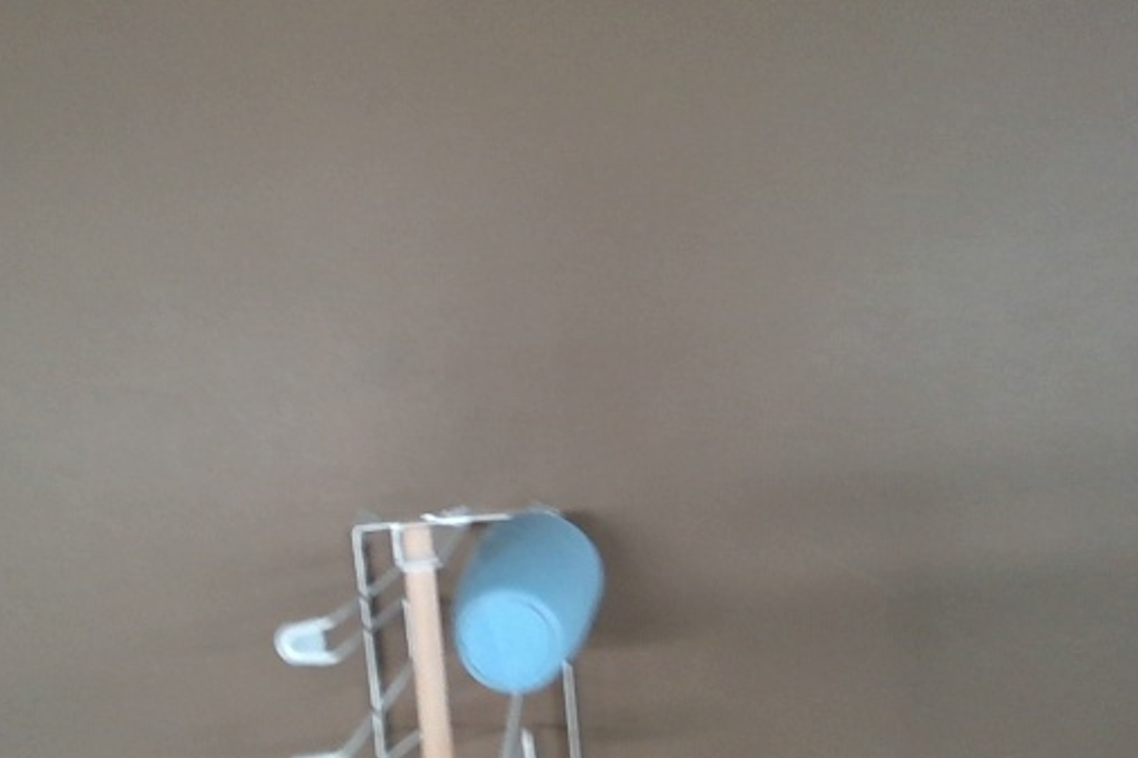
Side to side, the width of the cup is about 6.9 cm.
